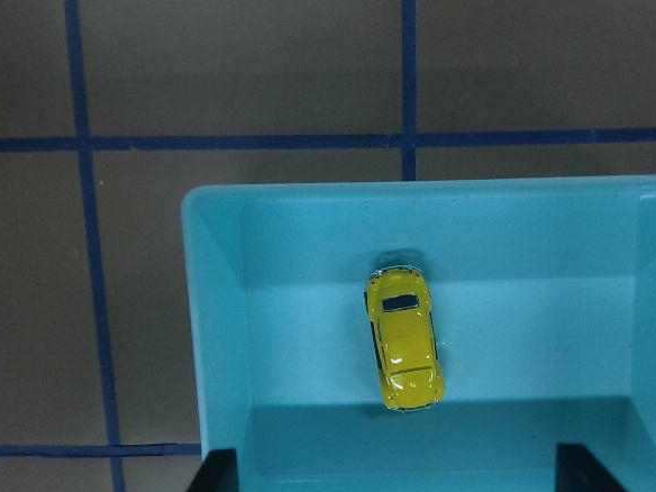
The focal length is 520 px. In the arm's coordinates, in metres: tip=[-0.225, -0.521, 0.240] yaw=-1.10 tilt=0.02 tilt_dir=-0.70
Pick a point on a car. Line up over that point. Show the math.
Car: pixel (399, 303)
Spot straight below the gripper: (365, 317)
Error right in the image ≈ 0.023 m
Error up in the image ≈ 0.012 m
Image right, in the arm's axes = (cos(yaw), sin(yaw)) = (cos(-1.10), sin(-1.10)) = (0.454, -0.891)
Image up, in the arm's axes = (-sin(yaw), cos(yaw)) = (0.891, 0.454)
Move = error right × image right + error up × image up = 0.023 × (0.454, -0.891) + 0.012 × (0.891, 0.454) = (0.021, -0.015) m
Goal = tip + move = (-0.225, -0.521) + (0.021, -0.015) = (-0.204, -0.536) m
Length of the move = √(0.021² + (-0.015)²) = 0.026 m
Lined up to begin with (within 0.02 m)? 0.026 ≥ 0.02, so no
